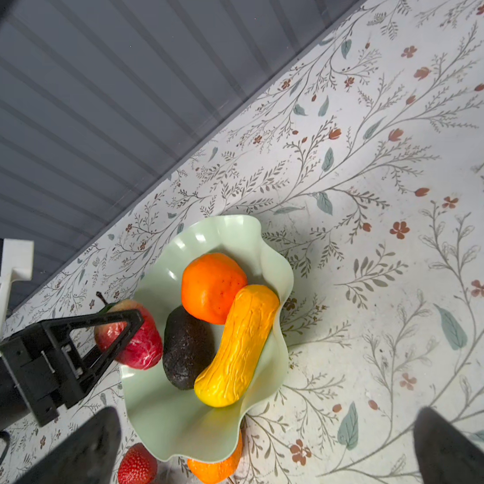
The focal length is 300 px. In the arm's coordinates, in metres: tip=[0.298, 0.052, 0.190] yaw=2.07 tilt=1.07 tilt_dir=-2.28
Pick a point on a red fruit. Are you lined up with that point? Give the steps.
Red fruit: at (139, 345)
Going straight down, the gripper lands at: (391, 424)
Gap right in the image ≈ -0.208 m
Gap up in the image ≈ 0.067 m
Image right, in the arm's axes = (cos(yaw), sin(yaw)) = (cos(2.07), sin(2.07)) = (-0.479, 0.878)
Image up, in the arm's axes = (-sin(yaw), cos(yaw)) = (-0.878, -0.479)
Move = gap right × image right + gap up × image up = -0.208 × (-0.479, 0.878) + 0.067 × (-0.878, -0.479) = (0.041, -0.215) m
New position = tip + move = (0.298, 0.052) + (0.041, -0.215) = (0.339, -0.163) m
Distance to move = √(0.041² + (-0.215)²) = 0.219 m
Lined up (within 0.02 m)? 0.219 ≥ 0.02, so no
